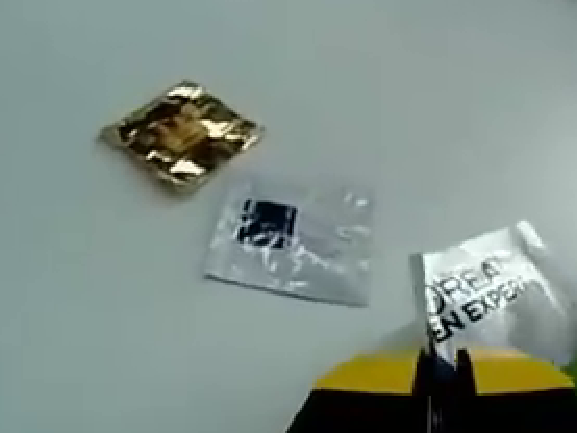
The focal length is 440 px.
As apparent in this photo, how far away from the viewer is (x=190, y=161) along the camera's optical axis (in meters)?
0.20

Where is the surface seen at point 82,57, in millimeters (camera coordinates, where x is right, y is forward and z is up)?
(-137, 245, 90)

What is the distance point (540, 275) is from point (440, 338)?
0.07m

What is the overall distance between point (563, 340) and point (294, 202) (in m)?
0.13

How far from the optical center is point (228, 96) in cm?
23.9

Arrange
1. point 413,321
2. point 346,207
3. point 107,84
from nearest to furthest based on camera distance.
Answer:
point 413,321 → point 346,207 → point 107,84

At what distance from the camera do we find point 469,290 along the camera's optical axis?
0.541 feet

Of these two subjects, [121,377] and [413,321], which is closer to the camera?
[121,377]

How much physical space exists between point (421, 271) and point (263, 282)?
66mm

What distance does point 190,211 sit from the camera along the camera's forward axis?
0.614 feet

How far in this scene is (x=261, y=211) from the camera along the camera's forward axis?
191 millimetres

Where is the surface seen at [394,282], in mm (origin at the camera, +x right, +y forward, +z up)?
(42, 175, -27)

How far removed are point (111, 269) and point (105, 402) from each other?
52 millimetres

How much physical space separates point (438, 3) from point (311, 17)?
16.1 centimetres

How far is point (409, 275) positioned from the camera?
17.7 centimetres

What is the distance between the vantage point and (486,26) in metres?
0.38

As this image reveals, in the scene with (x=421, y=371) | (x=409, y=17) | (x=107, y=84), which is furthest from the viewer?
(x=409, y=17)

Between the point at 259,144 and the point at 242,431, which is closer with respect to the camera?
the point at 242,431

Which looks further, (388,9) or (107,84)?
(388,9)

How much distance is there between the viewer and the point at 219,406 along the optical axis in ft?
0.45

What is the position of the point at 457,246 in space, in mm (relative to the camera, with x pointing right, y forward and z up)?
(74, 186, -14)

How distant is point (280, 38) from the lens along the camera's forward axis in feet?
0.94

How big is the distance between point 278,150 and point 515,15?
0.38 metres
